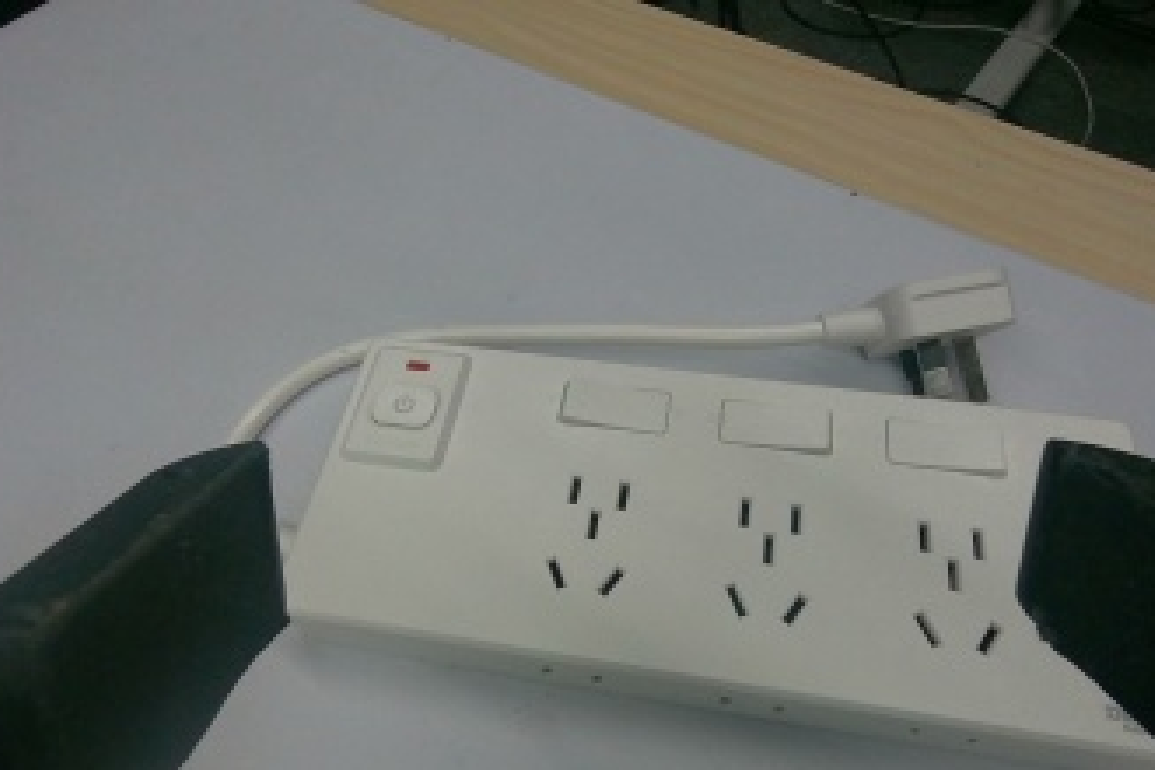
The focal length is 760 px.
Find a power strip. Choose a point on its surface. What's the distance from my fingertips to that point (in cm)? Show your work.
Where the fingertips would meet: at (636, 463), depth ≈ 11.2 cm
Power strip: at (705, 540), depth ≈ 19.0 cm
Forward = object depth - fingertip depth = 19.0 - 11.2 = 7.8 cm
Right of the fingertips ≈ 2.3 cm
Down from the fingertips ≈ 2.4 cm
Straight-line distance = √(forward² + right² + down²) = √(7.8² + 2.3² + 2.4²) = 8.5 cm
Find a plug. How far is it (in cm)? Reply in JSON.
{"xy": [925, 320], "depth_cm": 21.2}
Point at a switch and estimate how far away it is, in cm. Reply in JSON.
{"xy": [771, 428], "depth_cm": 20.5}
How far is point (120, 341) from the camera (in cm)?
26.8
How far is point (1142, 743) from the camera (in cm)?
16.1
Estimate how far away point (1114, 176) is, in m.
0.308
